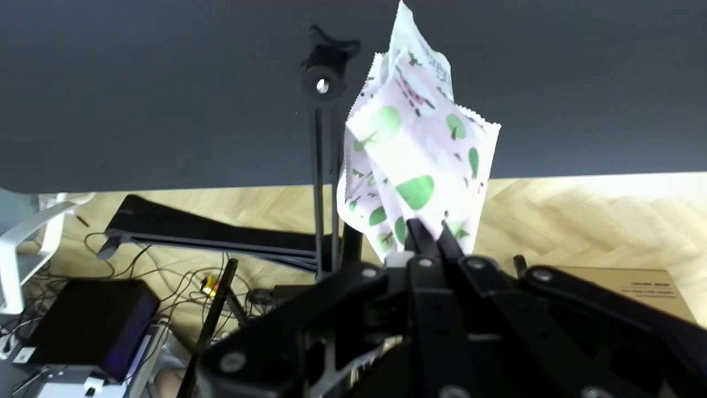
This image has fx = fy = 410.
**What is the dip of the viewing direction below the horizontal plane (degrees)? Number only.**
45

